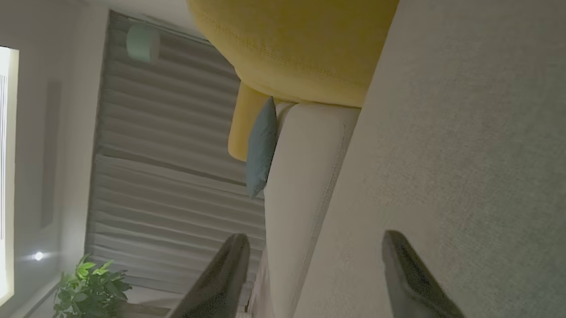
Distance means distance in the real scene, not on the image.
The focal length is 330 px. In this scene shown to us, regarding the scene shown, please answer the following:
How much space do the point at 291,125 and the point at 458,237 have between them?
1.212m

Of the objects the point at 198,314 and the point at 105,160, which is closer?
the point at 198,314

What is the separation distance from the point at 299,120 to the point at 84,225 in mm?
3773

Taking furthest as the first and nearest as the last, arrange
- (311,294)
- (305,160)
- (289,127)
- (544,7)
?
(289,127)
(305,160)
(311,294)
(544,7)

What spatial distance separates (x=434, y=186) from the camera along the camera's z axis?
21.5 centimetres

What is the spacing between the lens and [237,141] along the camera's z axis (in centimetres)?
311.0

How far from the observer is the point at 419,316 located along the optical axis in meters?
0.071

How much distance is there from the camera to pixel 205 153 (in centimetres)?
397.3

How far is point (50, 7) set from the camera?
320.4cm

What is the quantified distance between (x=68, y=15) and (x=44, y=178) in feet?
5.273

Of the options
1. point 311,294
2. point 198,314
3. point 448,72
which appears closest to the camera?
point 198,314

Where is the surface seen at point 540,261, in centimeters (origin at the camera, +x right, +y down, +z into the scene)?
(11.2, 4.3, 12.8)

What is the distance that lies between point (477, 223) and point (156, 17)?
3.548 metres

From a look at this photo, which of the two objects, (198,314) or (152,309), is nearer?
(198,314)

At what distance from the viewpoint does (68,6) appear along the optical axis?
3414 millimetres

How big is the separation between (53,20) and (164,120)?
4.097ft

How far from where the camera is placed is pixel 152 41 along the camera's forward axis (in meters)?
3.276

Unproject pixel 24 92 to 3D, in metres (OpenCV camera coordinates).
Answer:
(-2.221, -0.557, 3.106)

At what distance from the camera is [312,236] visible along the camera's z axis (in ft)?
2.237

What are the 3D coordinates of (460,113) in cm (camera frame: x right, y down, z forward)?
(11.5, -3.0, 21.3)

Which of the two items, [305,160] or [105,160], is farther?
[105,160]

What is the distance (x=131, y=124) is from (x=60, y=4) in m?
1.197

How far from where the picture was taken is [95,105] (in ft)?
12.348
